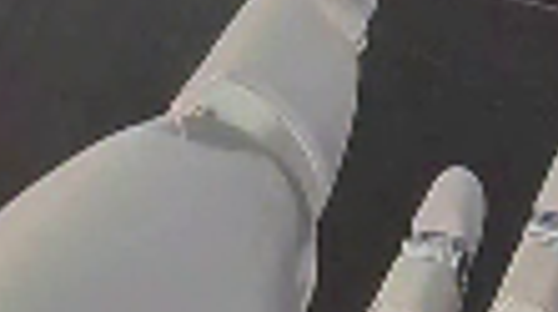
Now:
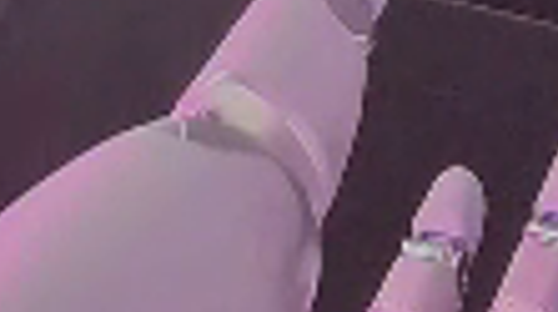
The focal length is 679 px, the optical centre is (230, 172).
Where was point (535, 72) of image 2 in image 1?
[544, 62]
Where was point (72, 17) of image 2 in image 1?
out of view
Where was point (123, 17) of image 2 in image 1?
out of view
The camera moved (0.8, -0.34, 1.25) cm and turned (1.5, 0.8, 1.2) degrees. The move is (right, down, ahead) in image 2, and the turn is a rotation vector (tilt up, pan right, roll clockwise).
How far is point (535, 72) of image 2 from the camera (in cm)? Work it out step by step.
Match in image 1: (544, 62)
Lens distortion: too large to triangulate
Depth by eye ~ 68.0 cm
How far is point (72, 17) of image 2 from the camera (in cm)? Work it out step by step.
Match in image 1: out of view, so can't triangulate
Depth by eye ~ 96.1 cm
